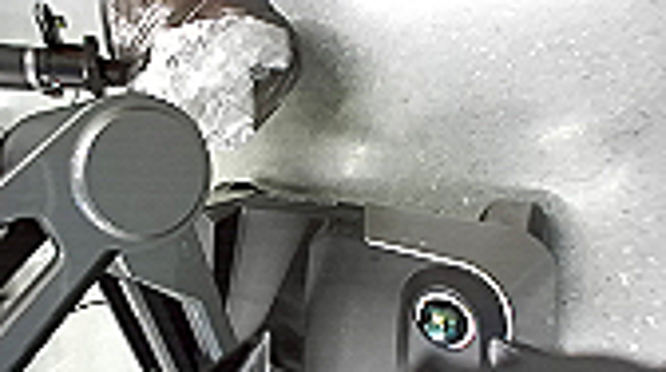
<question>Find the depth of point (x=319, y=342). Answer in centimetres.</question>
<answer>Around 42.9 cm</answer>
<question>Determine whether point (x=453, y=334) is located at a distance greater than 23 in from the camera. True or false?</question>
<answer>False</answer>
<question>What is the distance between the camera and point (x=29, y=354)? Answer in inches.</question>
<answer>Around 9.1 in</answer>
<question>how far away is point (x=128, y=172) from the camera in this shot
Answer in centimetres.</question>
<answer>Around 25.0 cm</answer>
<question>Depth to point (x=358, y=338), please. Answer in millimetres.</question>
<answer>Around 394 mm</answer>
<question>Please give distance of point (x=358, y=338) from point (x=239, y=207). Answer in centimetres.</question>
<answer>Around 29.8 cm</answer>
